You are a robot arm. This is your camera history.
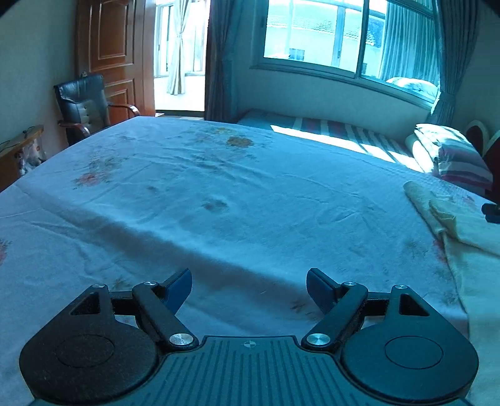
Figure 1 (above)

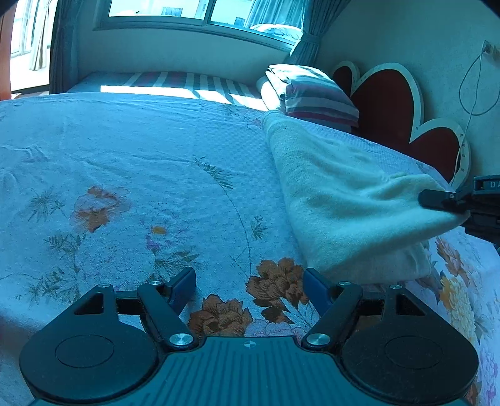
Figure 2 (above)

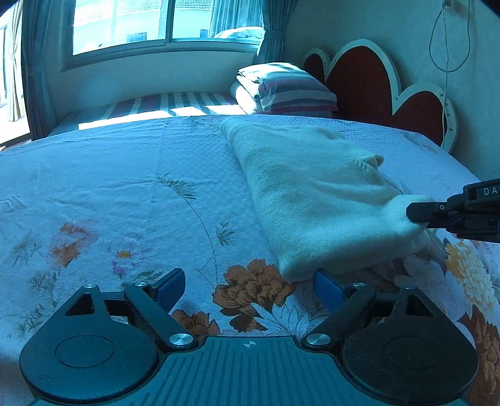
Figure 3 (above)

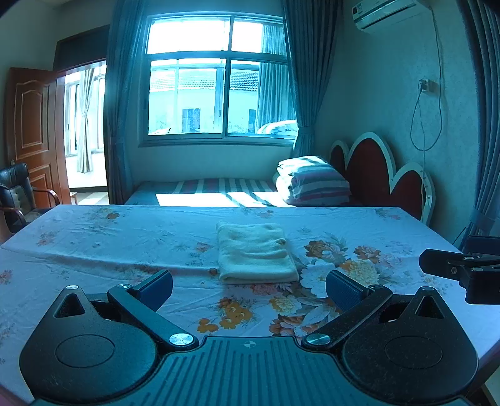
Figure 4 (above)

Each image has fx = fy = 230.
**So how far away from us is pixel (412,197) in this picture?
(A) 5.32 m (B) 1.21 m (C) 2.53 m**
(B)

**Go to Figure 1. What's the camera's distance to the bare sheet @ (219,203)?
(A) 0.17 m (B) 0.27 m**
(B)

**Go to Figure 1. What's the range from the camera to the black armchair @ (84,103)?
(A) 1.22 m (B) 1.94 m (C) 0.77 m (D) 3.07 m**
(A)

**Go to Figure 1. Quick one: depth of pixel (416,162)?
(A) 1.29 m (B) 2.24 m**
(A)

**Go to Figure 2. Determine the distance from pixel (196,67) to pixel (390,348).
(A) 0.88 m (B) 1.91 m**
(B)

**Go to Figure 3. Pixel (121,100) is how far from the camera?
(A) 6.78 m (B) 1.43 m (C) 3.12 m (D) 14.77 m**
(B)

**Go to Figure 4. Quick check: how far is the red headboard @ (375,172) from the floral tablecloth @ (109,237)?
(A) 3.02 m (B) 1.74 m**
(B)

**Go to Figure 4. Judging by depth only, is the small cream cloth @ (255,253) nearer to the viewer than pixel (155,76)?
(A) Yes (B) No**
(A)

